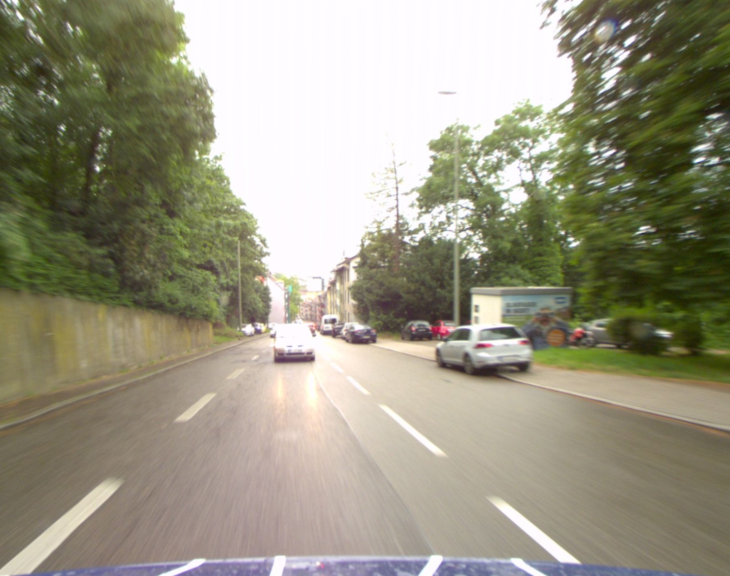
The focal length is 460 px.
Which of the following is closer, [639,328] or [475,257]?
[639,328]

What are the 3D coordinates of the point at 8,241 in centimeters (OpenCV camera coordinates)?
(-686, -93, 789)

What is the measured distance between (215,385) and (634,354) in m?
16.4

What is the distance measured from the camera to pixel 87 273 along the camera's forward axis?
1231 cm

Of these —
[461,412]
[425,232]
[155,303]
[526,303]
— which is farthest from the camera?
[425,232]

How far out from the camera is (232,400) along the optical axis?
971 centimetres

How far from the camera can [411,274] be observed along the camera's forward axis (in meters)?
39.9

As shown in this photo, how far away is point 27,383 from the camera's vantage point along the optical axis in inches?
357

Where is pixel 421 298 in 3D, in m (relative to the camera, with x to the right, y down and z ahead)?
(4.20, 1.02, 39.76)

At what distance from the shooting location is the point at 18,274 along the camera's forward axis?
29.3 ft

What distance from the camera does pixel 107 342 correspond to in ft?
44.4

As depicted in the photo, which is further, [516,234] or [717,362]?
[516,234]

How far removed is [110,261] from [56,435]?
8.56m

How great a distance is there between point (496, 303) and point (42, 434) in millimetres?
18715

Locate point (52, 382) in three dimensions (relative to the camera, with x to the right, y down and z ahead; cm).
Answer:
(-770, 229, 1000)

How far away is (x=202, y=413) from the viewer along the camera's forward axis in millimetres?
8308

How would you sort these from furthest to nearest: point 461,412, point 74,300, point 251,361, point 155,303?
point 251,361 > point 155,303 > point 74,300 > point 461,412

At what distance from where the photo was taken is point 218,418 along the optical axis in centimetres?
790

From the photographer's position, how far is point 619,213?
1444 cm

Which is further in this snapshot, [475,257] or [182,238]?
[475,257]

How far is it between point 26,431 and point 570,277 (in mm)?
45133

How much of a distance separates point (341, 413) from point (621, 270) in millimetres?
9179

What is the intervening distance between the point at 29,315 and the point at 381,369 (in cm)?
1117
